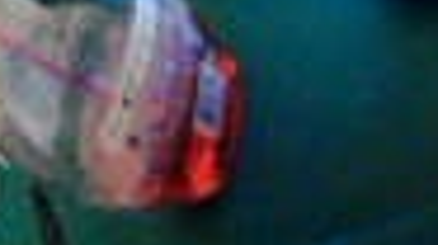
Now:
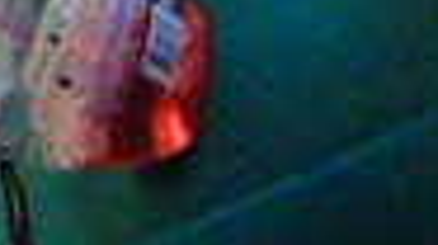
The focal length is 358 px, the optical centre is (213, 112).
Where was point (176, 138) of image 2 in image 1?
[211, 181]
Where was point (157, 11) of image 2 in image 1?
[204, 68]
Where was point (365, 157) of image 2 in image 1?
[393, 238]
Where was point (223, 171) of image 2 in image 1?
[251, 215]
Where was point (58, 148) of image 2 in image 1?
[116, 197]
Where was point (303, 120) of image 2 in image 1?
[328, 179]
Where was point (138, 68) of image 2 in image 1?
[189, 123]
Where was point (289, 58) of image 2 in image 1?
[318, 120]
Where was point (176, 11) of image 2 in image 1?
[217, 64]
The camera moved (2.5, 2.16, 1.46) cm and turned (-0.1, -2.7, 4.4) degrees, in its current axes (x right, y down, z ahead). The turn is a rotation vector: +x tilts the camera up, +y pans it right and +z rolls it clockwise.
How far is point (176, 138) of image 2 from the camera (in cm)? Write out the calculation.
Same point in image 1: (211, 181)
Lens distortion: small
Corrected for the turn = (211, 181) rotated by (0.1, 2.7, -4.4) degrees = (233, 180)
Disparity in x = 233 - 176 = 57 px
Pixels from centre = 233 - 213 = 20 px
Depth = (focal length × move right - pixels from centre × move ahead) / disparity = (358 × 2.5 - 20 × 1.46) / 57 = (895 - 29.2) / 57 = 865.8 / 57 = 15.2 cm
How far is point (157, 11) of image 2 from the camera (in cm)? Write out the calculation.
Same point in image 1: (204, 68)
Lens distortion: small
Corrected for the turn = (204, 68) rotated by (0.1, 2.7, -4.4) degrees = (217, 68)
Disparity in x = 217 - 157 = 60 px
Pixels from centre = 217 - 213 = 4 px
Depth = (focal length × move right - pixels from centre × move ahead) / disparity = (358 × 2.5 - 4 × 1.46) / 60 = (895 - 5.84) / 60 = 889.16 / 60 = 14.8 cm
